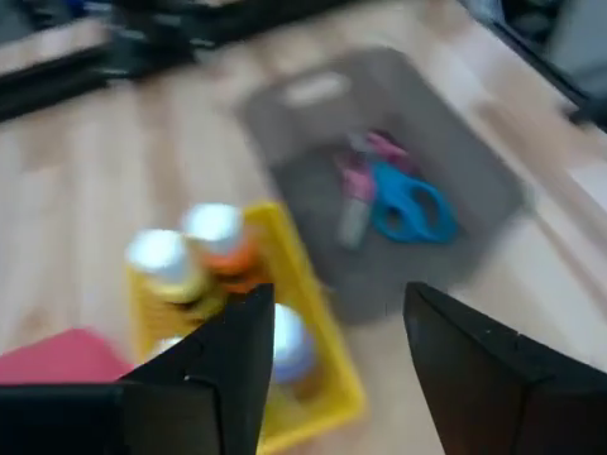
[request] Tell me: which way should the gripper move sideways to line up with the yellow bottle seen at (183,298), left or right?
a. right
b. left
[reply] b
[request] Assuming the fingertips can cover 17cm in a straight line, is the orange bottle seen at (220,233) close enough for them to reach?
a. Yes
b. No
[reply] a
